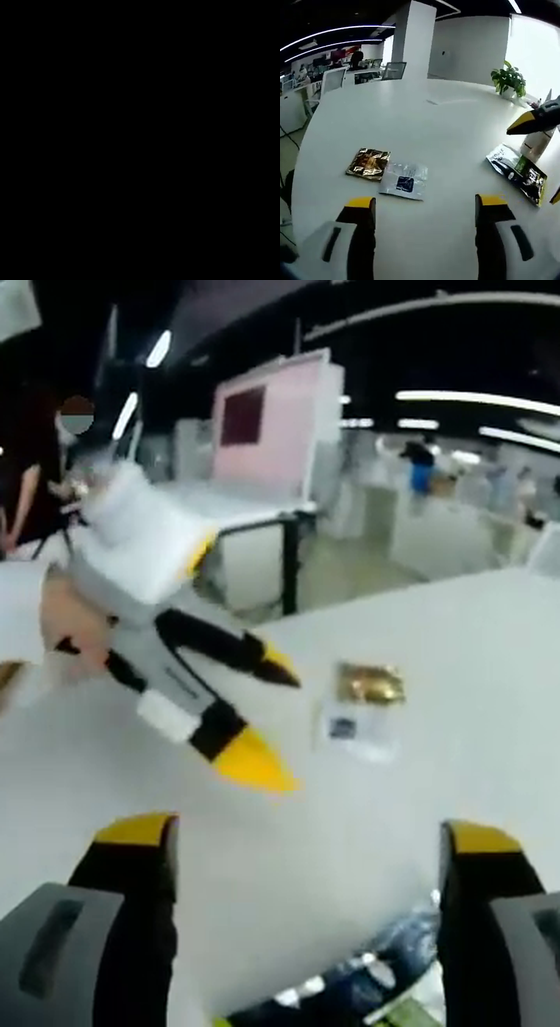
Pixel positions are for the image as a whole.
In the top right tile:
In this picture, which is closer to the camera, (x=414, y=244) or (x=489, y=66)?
(x=414, y=244)

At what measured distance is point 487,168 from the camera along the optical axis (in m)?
0.194

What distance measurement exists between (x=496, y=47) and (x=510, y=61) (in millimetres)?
441

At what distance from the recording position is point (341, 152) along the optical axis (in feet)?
0.655

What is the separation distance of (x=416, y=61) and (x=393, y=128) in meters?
2.759

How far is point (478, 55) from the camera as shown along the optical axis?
2.086 m

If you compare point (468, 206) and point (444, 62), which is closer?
point (468, 206)

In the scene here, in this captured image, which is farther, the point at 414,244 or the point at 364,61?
the point at 364,61

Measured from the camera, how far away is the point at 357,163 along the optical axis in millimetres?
182

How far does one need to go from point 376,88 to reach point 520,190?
731mm

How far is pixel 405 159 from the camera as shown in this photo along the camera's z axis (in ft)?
0.670

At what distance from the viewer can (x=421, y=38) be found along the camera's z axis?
2078 millimetres

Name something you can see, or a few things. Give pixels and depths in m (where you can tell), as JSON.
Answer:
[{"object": "pale sachet", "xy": [405, 181], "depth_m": 0.168}, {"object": "white bottle", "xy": [536, 145]}, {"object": "white table", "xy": [429, 123], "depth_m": 0.313}, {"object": "gold sachet", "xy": [368, 162], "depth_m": 0.186}, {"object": "dark flat packet", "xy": [517, 174], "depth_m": 0.177}]

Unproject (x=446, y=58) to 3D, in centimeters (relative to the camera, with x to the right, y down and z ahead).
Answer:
(68.9, -227.6, 281.1)

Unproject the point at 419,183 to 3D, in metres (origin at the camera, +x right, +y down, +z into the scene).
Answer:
(-0.002, 0.062, 0.166)

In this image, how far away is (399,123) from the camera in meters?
0.299

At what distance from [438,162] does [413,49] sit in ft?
9.360

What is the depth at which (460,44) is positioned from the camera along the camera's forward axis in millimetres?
2314
